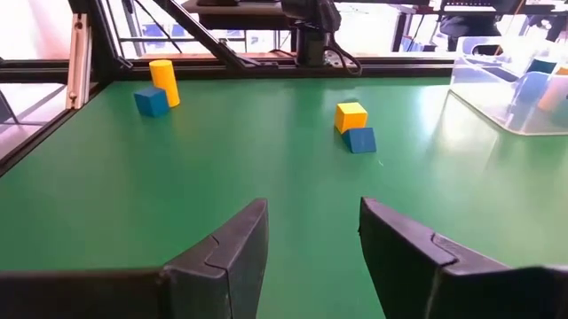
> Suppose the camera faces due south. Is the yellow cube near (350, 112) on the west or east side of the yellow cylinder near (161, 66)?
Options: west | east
west
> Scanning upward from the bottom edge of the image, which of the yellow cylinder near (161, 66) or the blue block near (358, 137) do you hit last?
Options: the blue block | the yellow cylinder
the yellow cylinder
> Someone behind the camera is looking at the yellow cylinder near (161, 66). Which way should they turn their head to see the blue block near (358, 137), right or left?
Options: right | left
right
